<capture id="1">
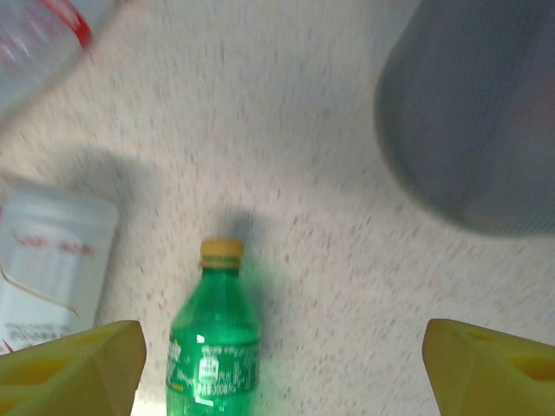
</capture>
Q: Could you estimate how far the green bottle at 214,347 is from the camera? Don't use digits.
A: twenty centimetres
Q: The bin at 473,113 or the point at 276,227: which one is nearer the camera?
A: the bin at 473,113
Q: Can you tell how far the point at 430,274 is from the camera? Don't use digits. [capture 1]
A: twenty-eight centimetres
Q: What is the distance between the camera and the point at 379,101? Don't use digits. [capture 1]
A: twenty-nine centimetres
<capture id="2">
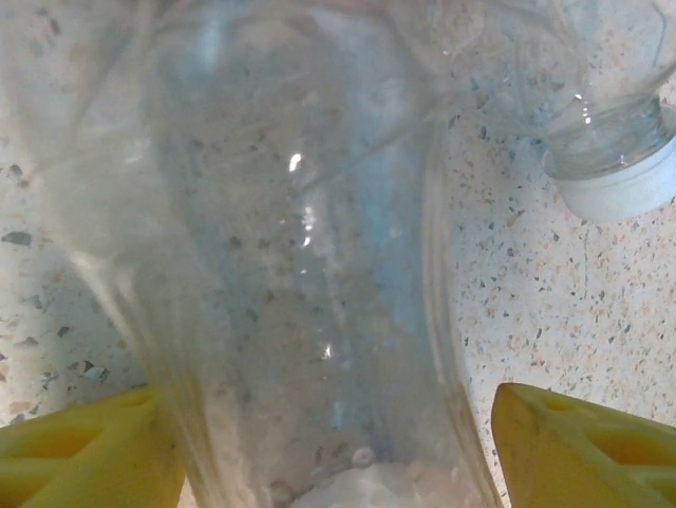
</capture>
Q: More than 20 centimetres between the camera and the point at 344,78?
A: no
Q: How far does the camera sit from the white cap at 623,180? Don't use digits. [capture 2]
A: ten centimetres
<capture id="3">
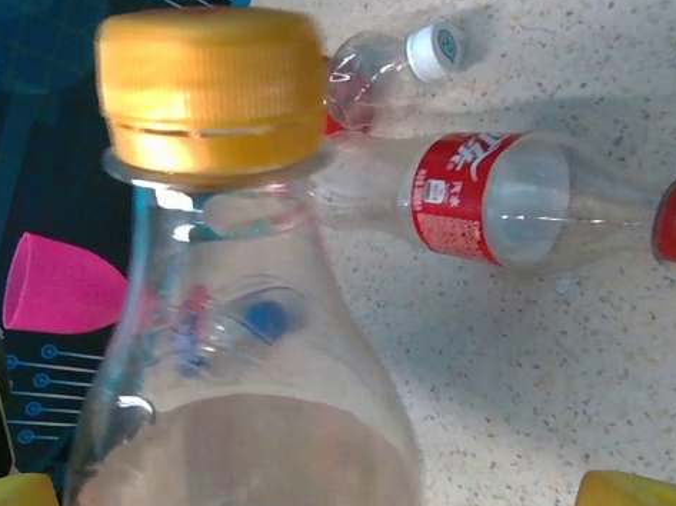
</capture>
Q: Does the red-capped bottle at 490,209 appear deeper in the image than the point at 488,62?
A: no
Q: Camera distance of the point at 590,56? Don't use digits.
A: twenty-nine centimetres
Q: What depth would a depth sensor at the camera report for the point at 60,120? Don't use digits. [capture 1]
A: twenty-seven centimetres
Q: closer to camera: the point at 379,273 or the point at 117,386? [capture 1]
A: the point at 117,386
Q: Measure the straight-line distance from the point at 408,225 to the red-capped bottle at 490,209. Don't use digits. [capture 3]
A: five centimetres
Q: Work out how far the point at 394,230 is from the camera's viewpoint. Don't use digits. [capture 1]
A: twenty-eight centimetres
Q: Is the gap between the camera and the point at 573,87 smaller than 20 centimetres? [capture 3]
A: no
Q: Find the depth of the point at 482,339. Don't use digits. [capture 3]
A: thirty centimetres
